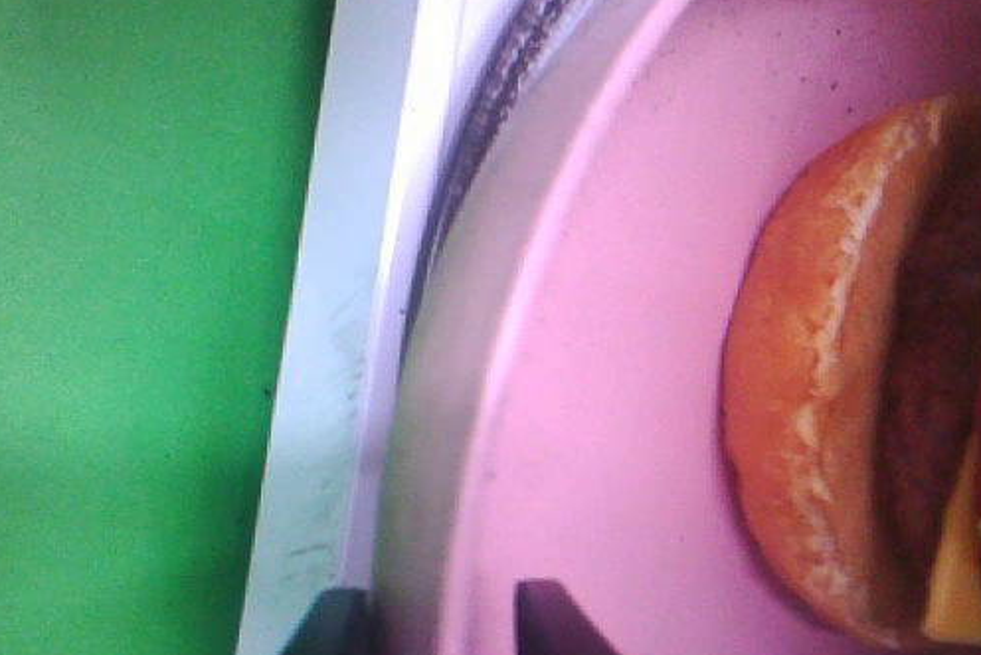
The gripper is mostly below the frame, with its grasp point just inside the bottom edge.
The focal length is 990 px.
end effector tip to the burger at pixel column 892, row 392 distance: 11.4 centimeters
